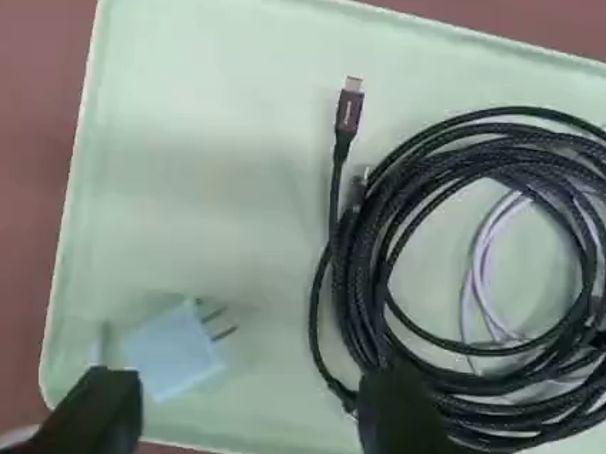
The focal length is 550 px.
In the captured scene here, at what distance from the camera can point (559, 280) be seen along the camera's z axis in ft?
1.109

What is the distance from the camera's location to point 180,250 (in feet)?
1.026

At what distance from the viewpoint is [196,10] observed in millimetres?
290

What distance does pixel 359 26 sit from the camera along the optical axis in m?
0.300

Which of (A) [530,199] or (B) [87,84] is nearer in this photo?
(B) [87,84]

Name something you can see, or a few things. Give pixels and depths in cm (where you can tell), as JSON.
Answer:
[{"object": "green tray", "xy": [200, 116], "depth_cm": 30.0}, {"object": "coiled black cable", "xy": [499, 273]}, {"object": "charger", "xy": [177, 349], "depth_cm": 32.0}]

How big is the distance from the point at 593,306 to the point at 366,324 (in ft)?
0.457

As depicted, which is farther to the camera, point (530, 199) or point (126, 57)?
point (530, 199)

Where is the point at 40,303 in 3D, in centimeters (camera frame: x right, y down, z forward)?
(-14.9, 4.3, 31.1)

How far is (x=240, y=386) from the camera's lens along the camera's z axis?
0.331 metres

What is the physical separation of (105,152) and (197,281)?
3.50 inches

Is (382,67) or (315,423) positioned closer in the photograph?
(382,67)

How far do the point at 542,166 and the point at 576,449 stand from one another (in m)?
0.188

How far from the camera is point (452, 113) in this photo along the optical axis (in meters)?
0.314

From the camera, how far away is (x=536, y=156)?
12.05 inches

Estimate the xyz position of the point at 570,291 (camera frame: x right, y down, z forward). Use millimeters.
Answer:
(162, 39, 340)

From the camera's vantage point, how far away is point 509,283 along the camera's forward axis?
0.336m

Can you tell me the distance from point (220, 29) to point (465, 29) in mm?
133
